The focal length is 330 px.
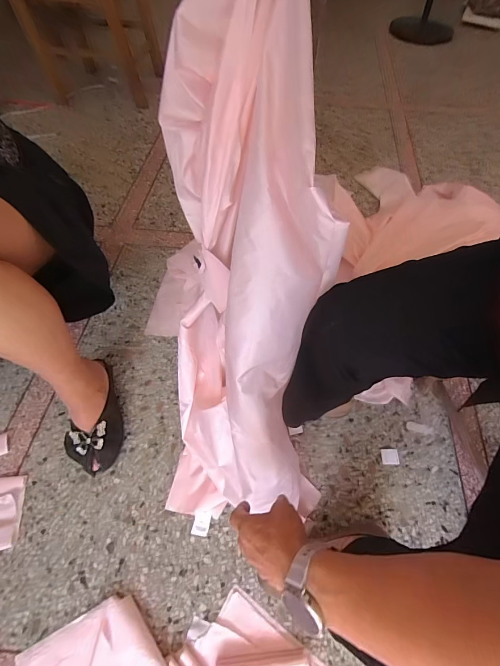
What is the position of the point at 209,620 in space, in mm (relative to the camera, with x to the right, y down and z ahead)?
(-59, 492, 613)

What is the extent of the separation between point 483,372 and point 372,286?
198mm

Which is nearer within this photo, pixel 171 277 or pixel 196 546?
pixel 196 546

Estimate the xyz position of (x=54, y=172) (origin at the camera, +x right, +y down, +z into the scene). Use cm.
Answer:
(-38.6, -33.4, 69.9)

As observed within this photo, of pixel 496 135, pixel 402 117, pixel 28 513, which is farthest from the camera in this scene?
pixel 402 117

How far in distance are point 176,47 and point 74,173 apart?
106.1 centimetres

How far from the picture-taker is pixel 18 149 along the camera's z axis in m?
0.640

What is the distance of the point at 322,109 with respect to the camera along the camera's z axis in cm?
145.0

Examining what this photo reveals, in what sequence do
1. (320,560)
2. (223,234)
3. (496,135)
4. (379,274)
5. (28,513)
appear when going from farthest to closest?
(496,135), (28,513), (223,234), (379,274), (320,560)

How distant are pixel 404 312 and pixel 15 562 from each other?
81.3cm

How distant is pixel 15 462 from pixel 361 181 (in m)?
1.279

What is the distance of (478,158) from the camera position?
1.170 metres

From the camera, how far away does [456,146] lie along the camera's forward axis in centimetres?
122.6

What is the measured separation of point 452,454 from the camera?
694 mm

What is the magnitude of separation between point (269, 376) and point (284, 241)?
20.9cm

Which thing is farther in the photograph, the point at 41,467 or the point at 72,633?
the point at 41,467

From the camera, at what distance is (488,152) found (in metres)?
1.181

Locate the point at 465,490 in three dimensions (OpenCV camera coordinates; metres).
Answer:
(0.462, 0.327, 0.659)

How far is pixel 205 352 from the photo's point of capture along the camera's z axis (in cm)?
67.6

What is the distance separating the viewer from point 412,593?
22.3 centimetres

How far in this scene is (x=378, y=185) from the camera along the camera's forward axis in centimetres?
109.3

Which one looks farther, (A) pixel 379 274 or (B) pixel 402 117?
(B) pixel 402 117

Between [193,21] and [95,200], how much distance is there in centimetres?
87.9
